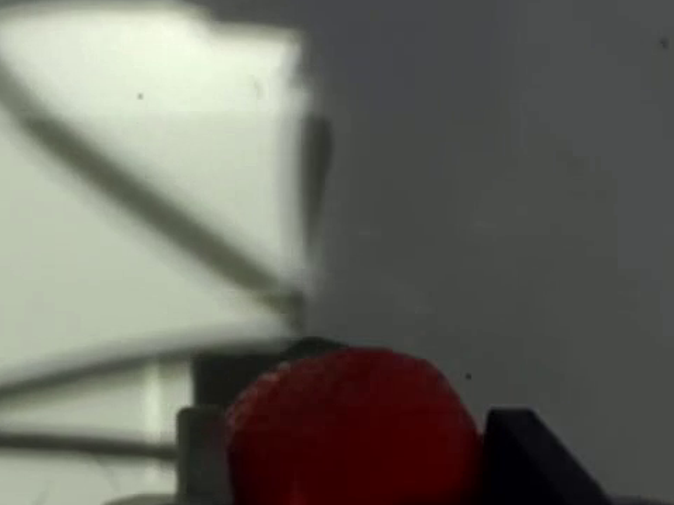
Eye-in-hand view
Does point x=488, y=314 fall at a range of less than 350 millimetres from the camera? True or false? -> True
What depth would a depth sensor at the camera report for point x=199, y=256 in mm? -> 190 millimetres
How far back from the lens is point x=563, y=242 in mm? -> 187 millimetres
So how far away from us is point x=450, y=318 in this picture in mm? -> 191 millimetres
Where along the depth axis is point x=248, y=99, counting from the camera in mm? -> 182 millimetres
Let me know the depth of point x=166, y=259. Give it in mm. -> 190 millimetres
